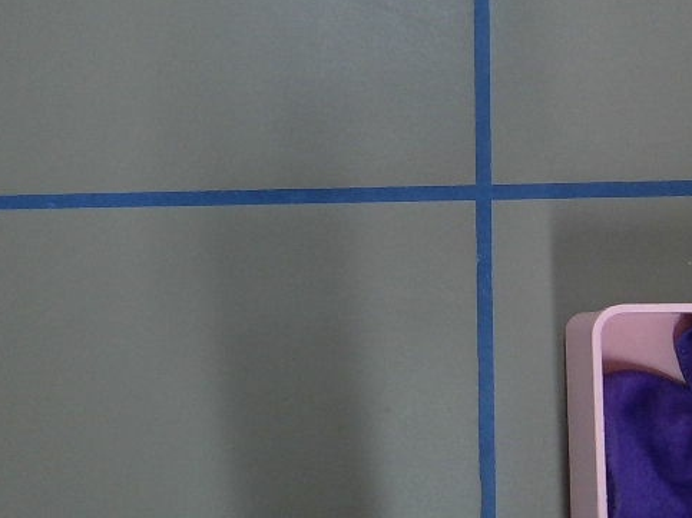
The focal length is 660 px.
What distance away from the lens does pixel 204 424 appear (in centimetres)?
43.9

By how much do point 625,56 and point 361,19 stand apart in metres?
0.172

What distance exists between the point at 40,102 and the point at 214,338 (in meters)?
0.203

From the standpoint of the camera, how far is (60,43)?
0.458m

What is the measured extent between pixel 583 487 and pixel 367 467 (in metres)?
0.135

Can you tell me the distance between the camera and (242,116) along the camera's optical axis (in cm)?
44.3

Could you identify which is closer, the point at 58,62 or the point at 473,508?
the point at 473,508

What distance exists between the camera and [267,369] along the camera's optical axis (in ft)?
1.430

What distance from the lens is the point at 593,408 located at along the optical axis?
0.318 m

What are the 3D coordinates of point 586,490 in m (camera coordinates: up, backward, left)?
(-0.123, -0.352, -0.128)

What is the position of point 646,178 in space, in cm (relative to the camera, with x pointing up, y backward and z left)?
(5.1, -41.4, -19.0)

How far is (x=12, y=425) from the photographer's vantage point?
1.488 ft

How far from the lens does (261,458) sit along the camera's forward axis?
1.425 ft

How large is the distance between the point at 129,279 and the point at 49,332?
66 mm

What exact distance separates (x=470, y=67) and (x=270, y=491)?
30.4cm

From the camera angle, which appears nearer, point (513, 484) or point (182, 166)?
point (513, 484)

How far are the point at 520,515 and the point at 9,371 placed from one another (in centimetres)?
34.9

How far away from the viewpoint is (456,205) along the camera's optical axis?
1.398 ft

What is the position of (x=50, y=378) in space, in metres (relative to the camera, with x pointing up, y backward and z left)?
(-0.080, -0.452, 0.198)

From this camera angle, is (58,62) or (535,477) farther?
(58,62)

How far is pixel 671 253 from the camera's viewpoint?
0.411 meters
